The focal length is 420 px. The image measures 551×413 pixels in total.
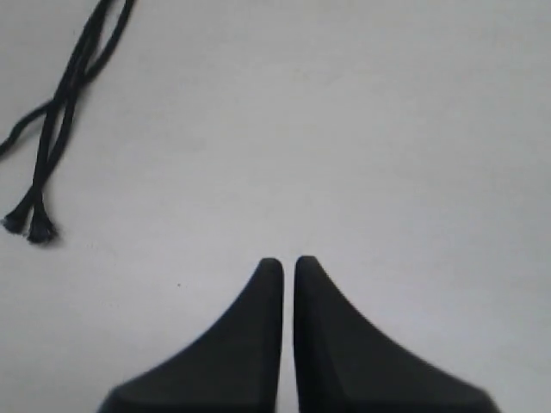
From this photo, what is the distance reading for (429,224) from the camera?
12.53 inches

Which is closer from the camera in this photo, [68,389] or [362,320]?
[362,320]

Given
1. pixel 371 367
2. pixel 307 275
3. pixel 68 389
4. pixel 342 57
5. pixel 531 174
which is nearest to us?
pixel 371 367

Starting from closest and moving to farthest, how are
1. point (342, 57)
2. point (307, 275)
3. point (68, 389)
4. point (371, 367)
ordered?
point (371, 367) < point (307, 275) < point (68, 389) < point (342, 57)

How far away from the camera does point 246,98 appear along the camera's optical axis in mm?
359

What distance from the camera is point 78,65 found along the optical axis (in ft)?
1.196

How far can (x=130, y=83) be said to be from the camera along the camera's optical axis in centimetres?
36.6

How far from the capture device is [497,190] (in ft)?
1.072

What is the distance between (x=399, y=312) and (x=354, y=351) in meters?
0.245

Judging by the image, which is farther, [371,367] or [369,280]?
[369,280]

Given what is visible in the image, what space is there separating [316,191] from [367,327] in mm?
251

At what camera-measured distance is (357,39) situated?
0.377 m

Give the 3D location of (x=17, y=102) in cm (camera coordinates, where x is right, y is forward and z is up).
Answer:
(-21.6, 36.1, 7.3)

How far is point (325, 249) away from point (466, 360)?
0.116m

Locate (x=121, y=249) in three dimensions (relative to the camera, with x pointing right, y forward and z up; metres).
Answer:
(-0.113, 0.316, -0.045)

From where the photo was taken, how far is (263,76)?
0.366m

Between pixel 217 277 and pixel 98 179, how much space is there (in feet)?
0.408

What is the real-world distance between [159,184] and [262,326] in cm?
27.1

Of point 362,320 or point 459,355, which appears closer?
point 362,320

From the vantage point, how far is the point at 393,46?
0.374 m

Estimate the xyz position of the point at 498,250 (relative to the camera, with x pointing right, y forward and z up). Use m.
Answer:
(0.163, 0.311, -0.045)

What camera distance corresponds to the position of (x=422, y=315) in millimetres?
295

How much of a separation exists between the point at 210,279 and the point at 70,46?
0.801 ft
